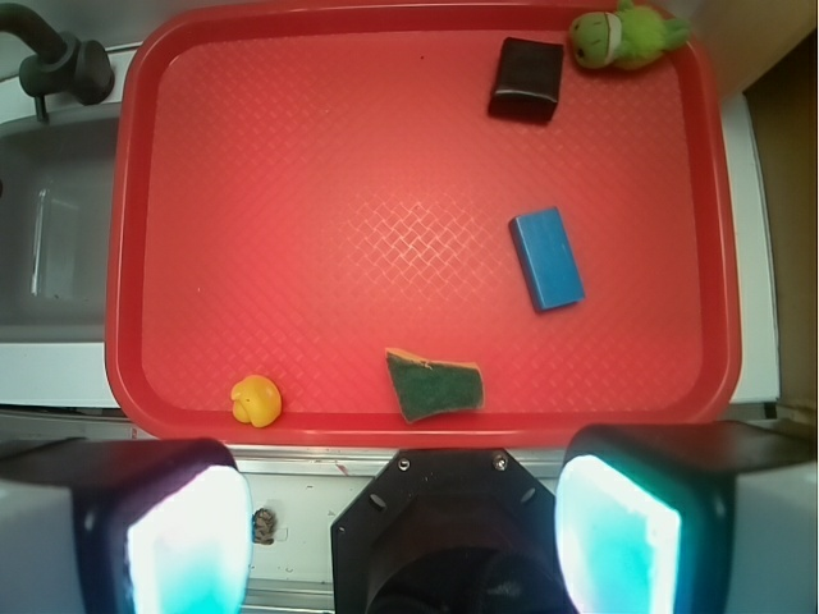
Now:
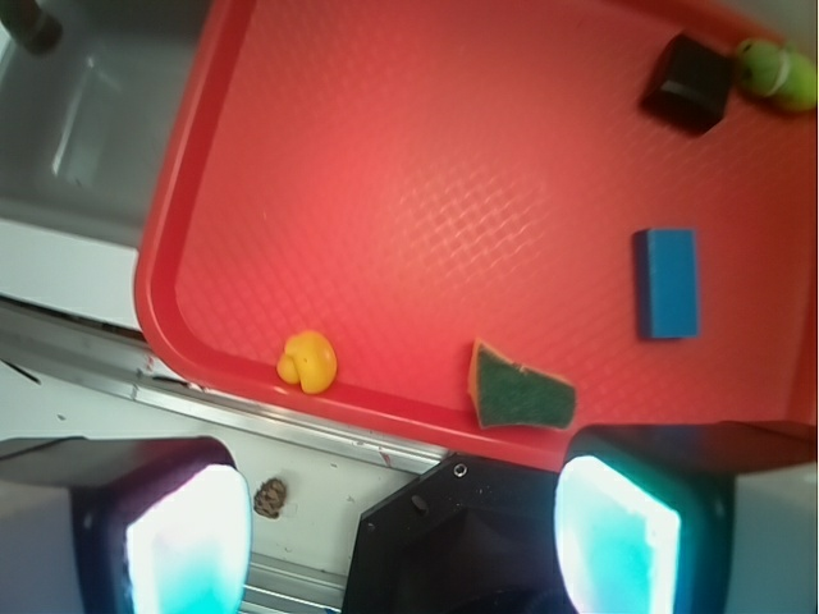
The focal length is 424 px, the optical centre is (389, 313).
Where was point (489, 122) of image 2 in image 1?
[362, 165]
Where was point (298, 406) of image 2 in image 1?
[256, 439]
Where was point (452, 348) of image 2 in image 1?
[376, 361]
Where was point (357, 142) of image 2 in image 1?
[259, 211]
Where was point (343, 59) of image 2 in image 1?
[233, 147]
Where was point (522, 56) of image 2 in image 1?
[378, 102]
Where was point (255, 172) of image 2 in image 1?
[184, 256]
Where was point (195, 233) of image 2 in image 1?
[148, 318]
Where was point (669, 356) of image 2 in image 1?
[570, 320]
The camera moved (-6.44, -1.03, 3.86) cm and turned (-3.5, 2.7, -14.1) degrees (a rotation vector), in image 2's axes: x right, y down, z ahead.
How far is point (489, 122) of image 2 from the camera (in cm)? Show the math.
In image 1: (362, 165)
Lens distortion: small
Without the rotation = (362, 165) rotated by (3.5, -2.7, 14.1) degrees = (382, 130)
Disparity in x = 382 − 489 = -107 px
Pixels from centre = 382 − 389 = -7 px
Depth = (focal length × move right − pixels from centre × move ahead) / disparity = (424 × (-6.44) − (-7) × 3.86) / (-107) = (-2730.56 − (-27.02)) / (-107) = -2703.54 / (-107) = 25.3 cm
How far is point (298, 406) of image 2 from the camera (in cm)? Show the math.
In image 1: (256, 439)
Lens distortion: small
Without the rotation = (256, 439) rotated by (3.5, -2.7, 14.1) degrees = (212, 375)
Disparity in x = 212 − 298 = -86 px
Pixels from centre = 212 − 389 = -177 px
Depth = (focal length × move right − pixels from centre × move ahead) / disparity = (424 × (-6.44) − (-177) × 3.86) / (-86) = (-2730.56 − (-683.22)) / (-86) = -2047.34 / (-86) = 23.8 cm
